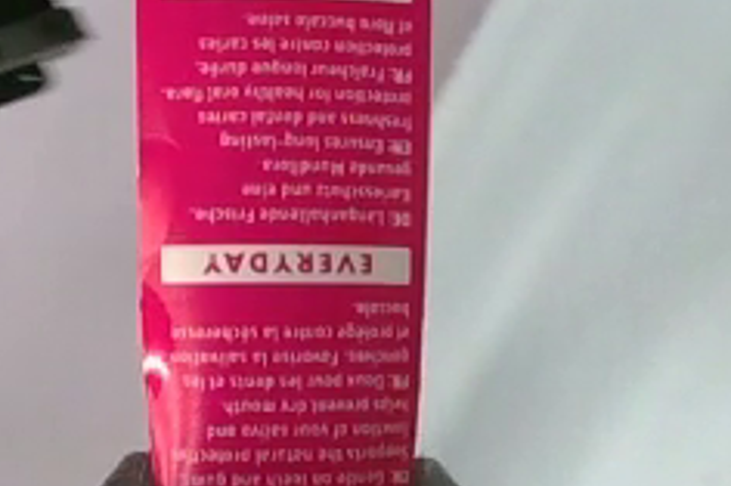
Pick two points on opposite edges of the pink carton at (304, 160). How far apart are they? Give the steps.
Real span ≈ 3.0 cm
Endpoints: (140, 160), (425, 160)
Apparent span = 425 − 140 = 285 px
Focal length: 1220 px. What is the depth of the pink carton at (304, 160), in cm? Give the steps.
Depth = focal length × real span ÷ apparent span = 1220 × 3.0 ÷ 285 = 12.8 cm
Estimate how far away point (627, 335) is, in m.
0.494
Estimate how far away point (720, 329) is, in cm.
44.6
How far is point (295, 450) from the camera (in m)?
0.130
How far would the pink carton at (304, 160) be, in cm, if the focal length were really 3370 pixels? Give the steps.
Depth = focal length × real span ÷ apparent span = 3370 × 3.0 ÷ 285 = 35.5 cm
